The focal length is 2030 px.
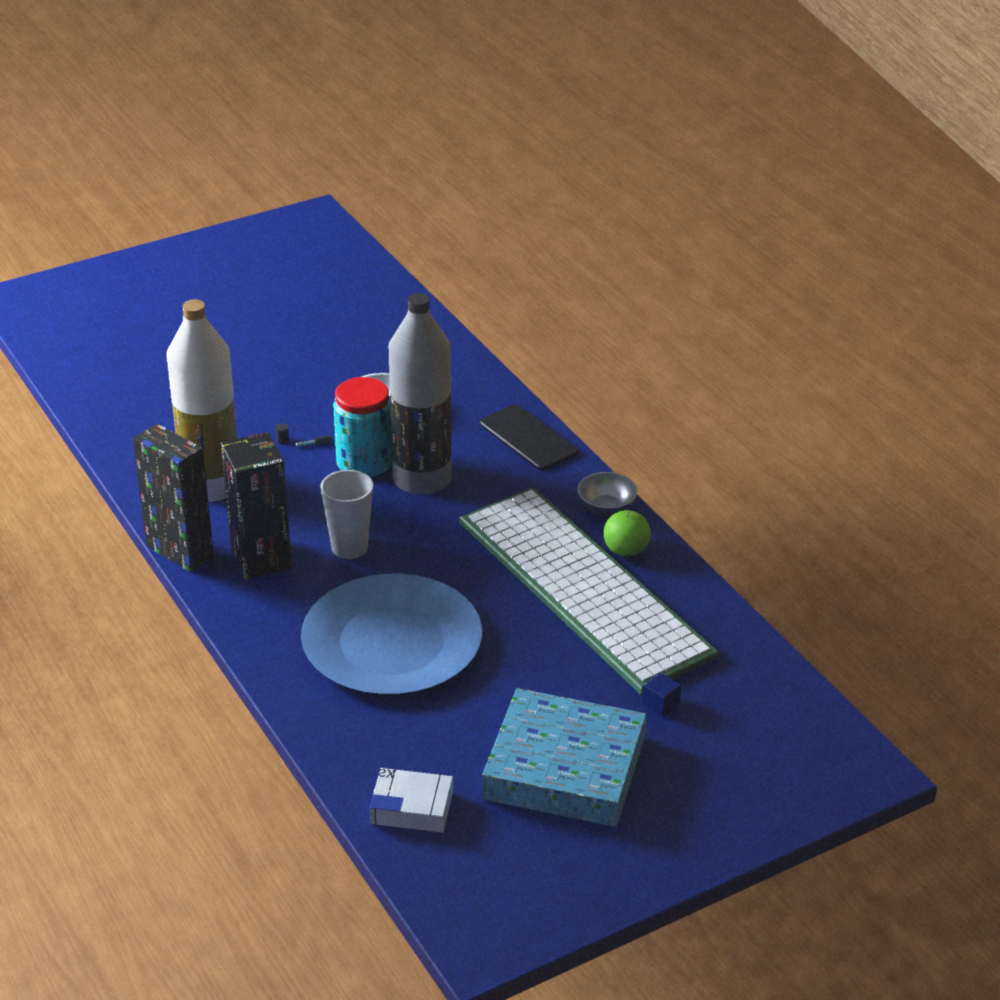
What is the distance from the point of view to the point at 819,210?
17.335 feet

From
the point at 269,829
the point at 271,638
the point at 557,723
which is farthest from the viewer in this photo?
the point at 269,829

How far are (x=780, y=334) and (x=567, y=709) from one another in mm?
2415

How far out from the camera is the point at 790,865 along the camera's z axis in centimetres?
245.0

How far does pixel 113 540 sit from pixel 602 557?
1.634 meters

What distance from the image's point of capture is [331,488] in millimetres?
2849

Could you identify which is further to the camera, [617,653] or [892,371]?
[892,371]

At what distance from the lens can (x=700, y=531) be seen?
13.851 ft

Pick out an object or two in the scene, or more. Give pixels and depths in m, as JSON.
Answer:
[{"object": "keyboard", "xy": [588, 589], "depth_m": 2.793}, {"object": "bottle", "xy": [420, 401], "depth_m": 2.886}]

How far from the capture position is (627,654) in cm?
268.9

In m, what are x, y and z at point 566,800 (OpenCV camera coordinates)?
(0.081, 0.365, 2.462)

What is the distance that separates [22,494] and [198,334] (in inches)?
63.50

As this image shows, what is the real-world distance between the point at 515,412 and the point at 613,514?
29.7 centimetres

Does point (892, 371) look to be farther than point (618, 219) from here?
No

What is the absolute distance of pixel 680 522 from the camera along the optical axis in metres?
4.245

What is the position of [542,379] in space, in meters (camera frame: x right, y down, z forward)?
(0.098, -0.277, 4.659)

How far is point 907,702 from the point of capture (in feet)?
12.530

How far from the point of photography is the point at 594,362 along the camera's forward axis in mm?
4716
